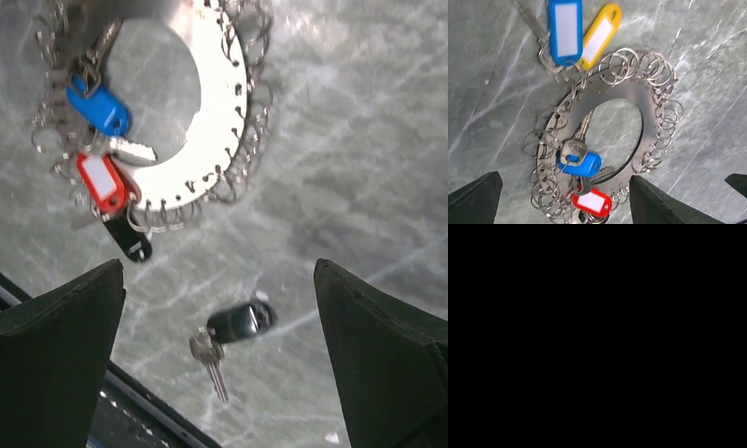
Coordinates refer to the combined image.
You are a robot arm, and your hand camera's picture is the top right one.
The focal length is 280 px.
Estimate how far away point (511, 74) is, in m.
0.173
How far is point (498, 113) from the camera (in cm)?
18.1
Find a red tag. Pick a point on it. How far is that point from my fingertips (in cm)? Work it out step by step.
Where the fingertips would meet: at (563, 178), depth ≈ 14.9 cm
Red tag: at (591, 202), depth ≈ 26.2 cm
Ahead = object depth − fingertip depth = 26.2 − 14.9 = 11.3 cm
Right of the fingertips ≈ 2.2 cm
Down from the fingertips ≈ 3.6 cm
Distance = √(ahead² + right² + down²) = √(11.3² + 2.2² + 3.6²) = 12.1 cm
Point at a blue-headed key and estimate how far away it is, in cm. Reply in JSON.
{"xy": [582, 163], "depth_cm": 23.8}
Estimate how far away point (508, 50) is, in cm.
16.5
